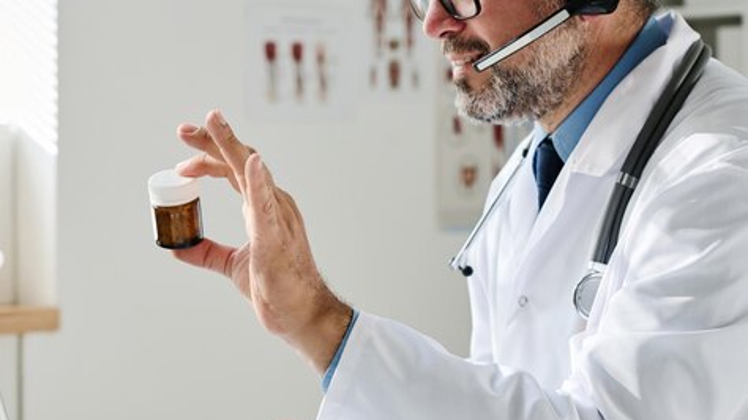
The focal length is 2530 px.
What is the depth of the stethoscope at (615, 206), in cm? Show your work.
Edge pixels: (699, 39), (574, 307)
Physical size: about 27.1 cm
Size in pixels = sqrt((699 - 574)^2 + (307 - 39)^2) = 296 px
Distance = focal length * physical size / size in pixels = 2530 * 27.1 / 296 = 231.6 cm
